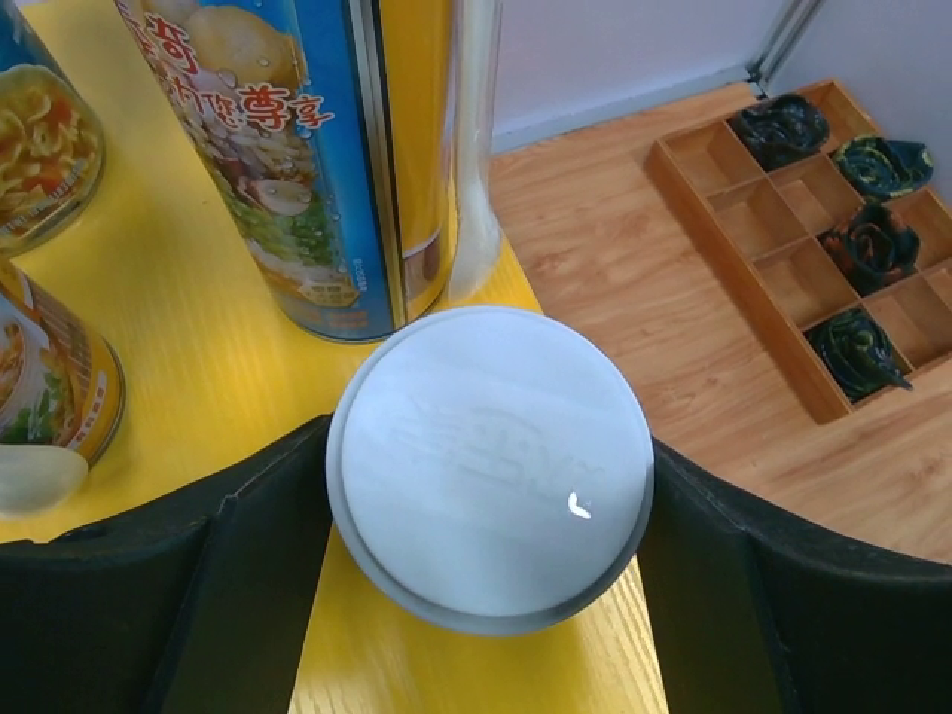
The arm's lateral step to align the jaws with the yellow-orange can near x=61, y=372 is 111 millimeters to the left.
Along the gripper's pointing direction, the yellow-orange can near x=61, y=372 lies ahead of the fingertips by 11 millimeters.
